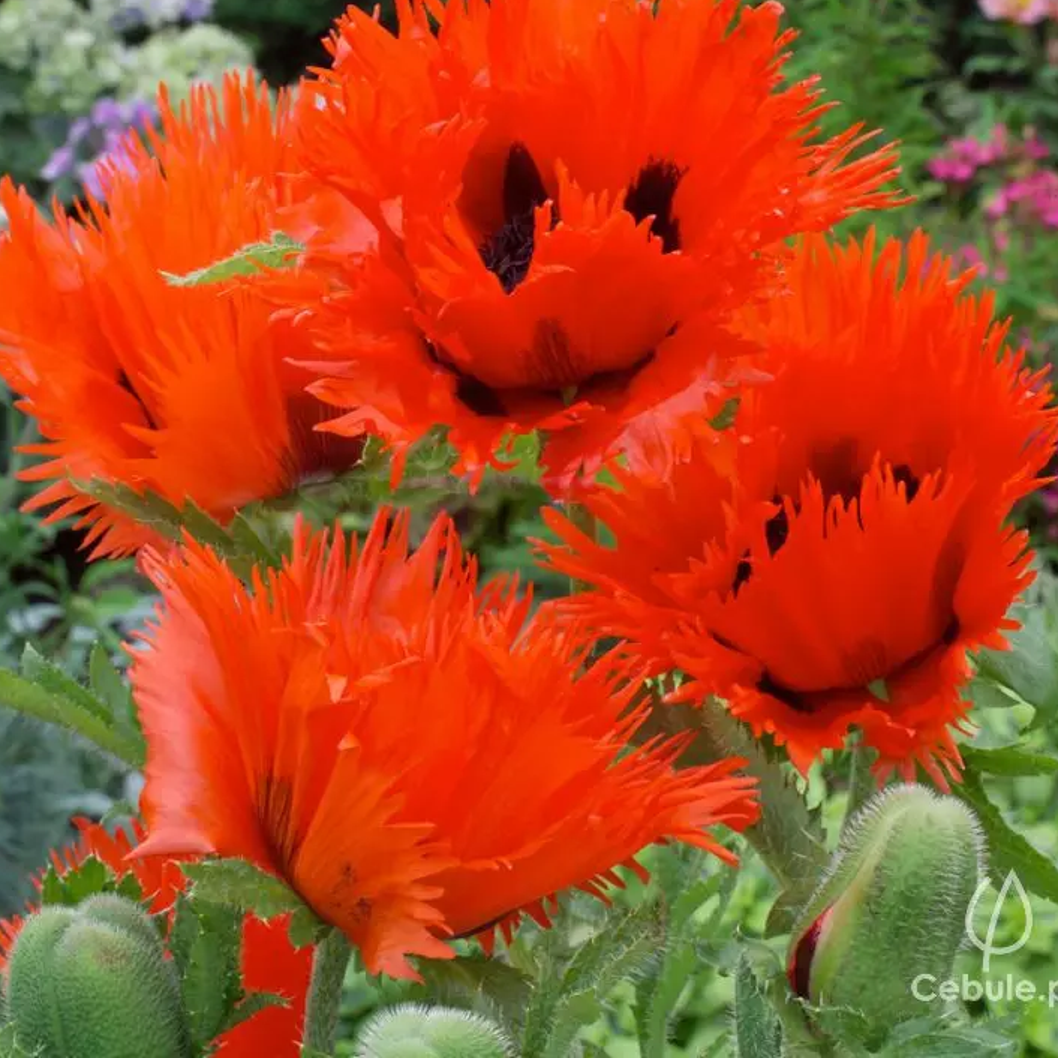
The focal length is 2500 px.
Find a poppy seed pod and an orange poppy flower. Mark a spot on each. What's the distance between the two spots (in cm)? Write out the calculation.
Poppy seed pod: at (890, 905), depth ≈ 41.6 cm
Orange poppy flower: at (402, 739), depth ≈ 40.3 cm
Gap in the image plane ≈ 8.6 cm
Depth gap = 41.6 - 40.3 = 1.3 cm
Total distance = √(gap in the image plane² + depth gap²) = √(8.6² + 1.3²) = 8.7 cm
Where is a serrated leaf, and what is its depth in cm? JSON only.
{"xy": [192, 525], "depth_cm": 47.8}
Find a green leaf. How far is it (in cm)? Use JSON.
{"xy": [777, 796], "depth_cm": 46.9}
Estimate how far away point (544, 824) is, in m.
0.406
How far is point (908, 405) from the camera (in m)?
0.457
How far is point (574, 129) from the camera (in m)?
0.444
